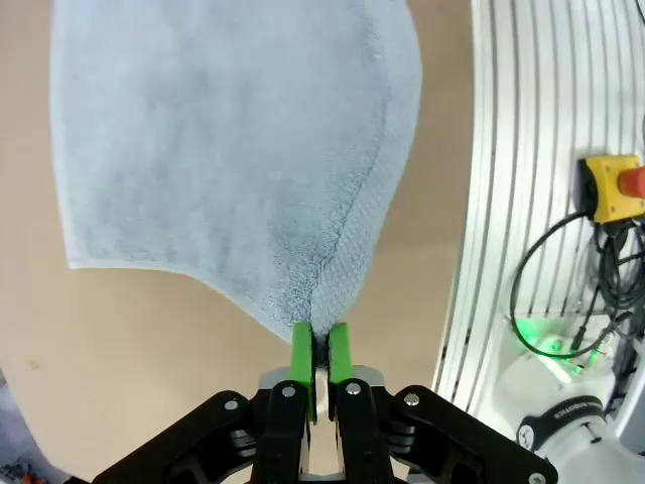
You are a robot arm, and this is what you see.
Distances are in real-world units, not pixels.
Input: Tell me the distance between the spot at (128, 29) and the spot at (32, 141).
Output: 0.154m
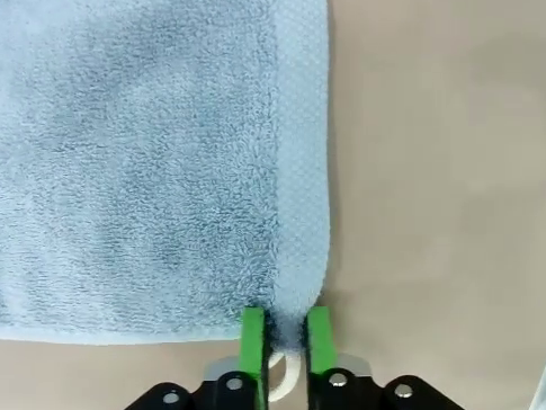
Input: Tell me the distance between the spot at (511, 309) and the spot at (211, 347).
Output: 0.133m
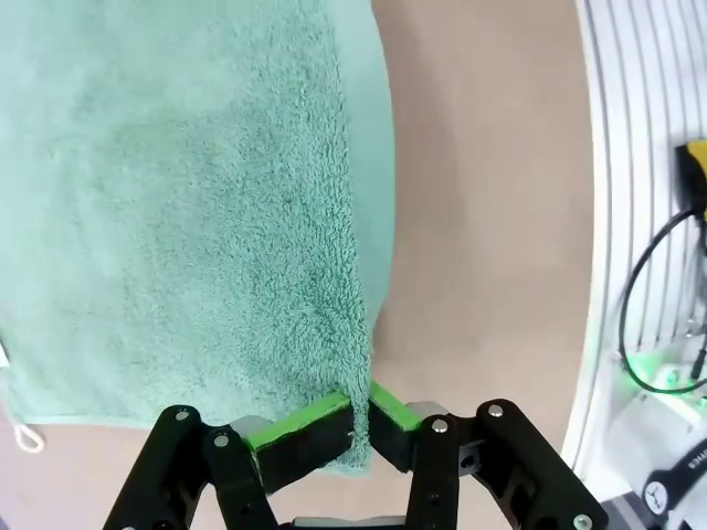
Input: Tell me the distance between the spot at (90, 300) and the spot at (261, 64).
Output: 0.153m
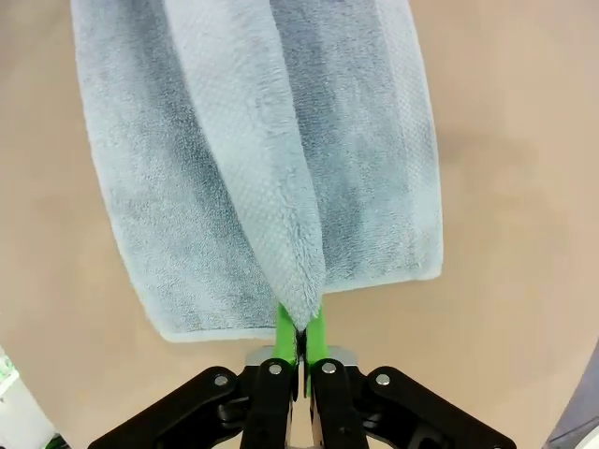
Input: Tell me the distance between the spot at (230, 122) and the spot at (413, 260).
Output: 0.126m
